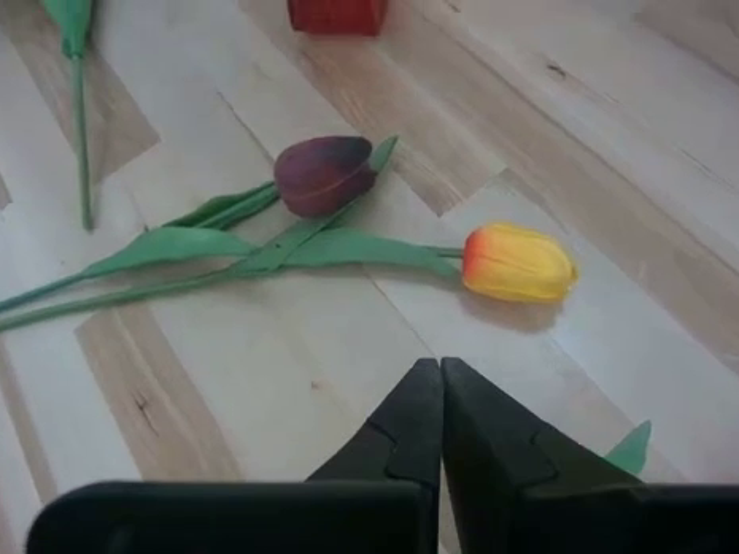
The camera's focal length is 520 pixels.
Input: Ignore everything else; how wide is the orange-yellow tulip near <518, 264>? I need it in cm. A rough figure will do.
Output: Roughly 3 centimeters.
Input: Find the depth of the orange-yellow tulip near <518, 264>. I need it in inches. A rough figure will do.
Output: Roughly 8 inches.
